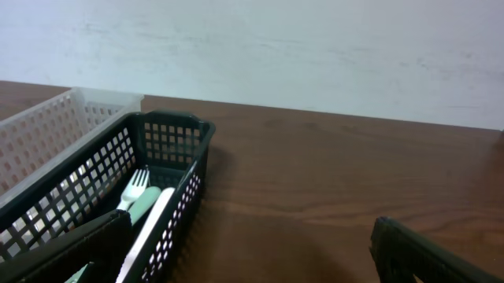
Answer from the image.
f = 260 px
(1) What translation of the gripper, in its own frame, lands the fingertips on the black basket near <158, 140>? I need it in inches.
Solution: left 5.2 inches, down 3.2 inches, forward 10.2 inches
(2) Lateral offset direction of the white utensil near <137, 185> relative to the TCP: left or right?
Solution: left
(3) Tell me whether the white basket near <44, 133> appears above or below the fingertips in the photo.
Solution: above
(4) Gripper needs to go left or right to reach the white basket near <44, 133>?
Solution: left
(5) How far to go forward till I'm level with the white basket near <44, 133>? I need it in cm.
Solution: 25.3 centimeters
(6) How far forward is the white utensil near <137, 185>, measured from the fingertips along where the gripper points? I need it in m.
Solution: 0.211 meters
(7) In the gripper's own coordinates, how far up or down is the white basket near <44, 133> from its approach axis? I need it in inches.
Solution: down 2.6 inches
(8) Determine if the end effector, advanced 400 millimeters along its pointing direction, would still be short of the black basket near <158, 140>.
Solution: no
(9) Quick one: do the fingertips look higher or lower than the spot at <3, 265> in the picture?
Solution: higher
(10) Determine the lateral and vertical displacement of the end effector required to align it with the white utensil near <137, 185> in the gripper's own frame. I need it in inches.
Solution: left 5.9 inches, down 4.9 inches
